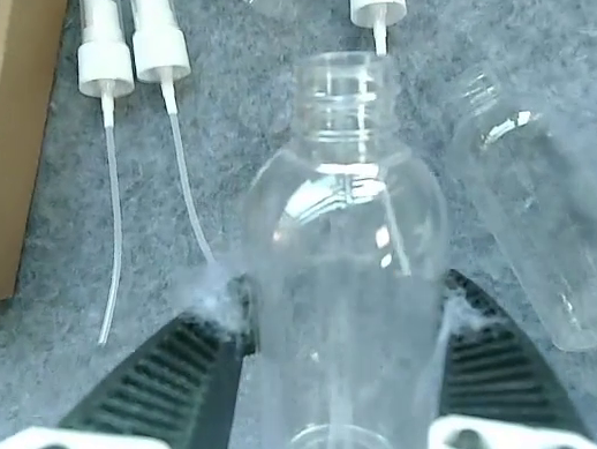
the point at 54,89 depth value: 23.4 cm
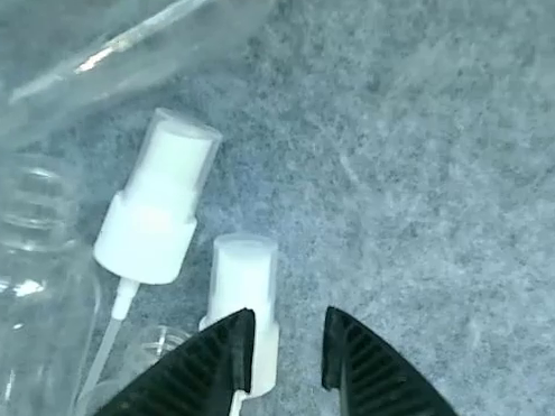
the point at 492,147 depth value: 14.1 cm
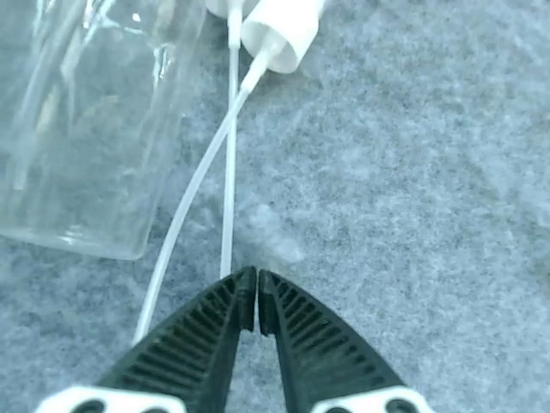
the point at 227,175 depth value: 13.8 cm
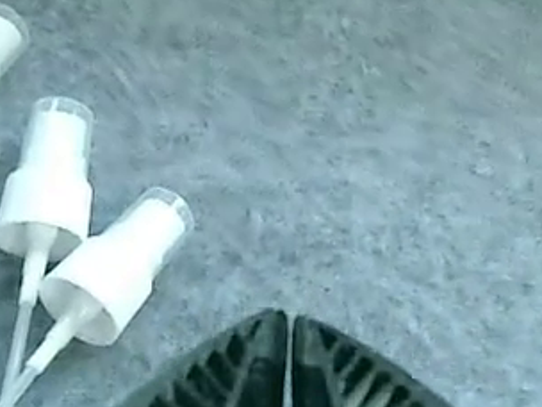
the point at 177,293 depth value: 22.6 cm
